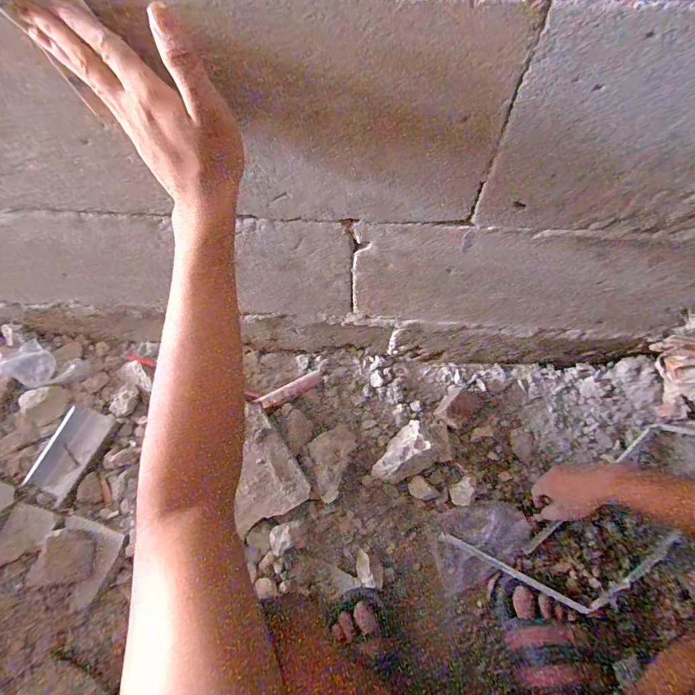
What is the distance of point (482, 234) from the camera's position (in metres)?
0.443

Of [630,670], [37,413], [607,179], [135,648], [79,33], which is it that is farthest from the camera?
[37,413]

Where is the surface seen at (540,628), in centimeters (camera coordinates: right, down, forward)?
(26.7, 39.0, 55.7)

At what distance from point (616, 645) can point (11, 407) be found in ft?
3.254

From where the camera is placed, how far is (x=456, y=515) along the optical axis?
64.6 centimetres

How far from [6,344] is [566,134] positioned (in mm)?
887

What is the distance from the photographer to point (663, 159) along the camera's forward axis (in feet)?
1.163

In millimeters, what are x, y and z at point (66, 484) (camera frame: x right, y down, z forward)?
(-455, 222, 651)

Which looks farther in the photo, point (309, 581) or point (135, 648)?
point (309, 581)

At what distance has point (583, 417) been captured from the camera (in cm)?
70.4

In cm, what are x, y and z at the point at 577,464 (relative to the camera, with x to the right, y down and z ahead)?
(38.7, 19.8, 67.7)

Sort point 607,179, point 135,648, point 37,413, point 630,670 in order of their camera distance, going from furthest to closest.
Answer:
point 37,413, point 630,670, point 607,179, point 135,648

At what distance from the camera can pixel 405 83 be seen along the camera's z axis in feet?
1.007

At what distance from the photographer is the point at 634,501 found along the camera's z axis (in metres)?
0.641

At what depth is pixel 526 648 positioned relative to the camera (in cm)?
54.8

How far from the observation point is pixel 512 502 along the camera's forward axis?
25.66 inches

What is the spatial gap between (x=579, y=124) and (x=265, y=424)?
54.3cm

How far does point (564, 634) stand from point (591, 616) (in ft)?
0.173

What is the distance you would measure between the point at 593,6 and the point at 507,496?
0.620 meters

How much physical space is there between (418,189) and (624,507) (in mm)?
604

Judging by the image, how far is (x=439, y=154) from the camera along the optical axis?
14.19 inches

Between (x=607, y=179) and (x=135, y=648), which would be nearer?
(x=135, y=648)
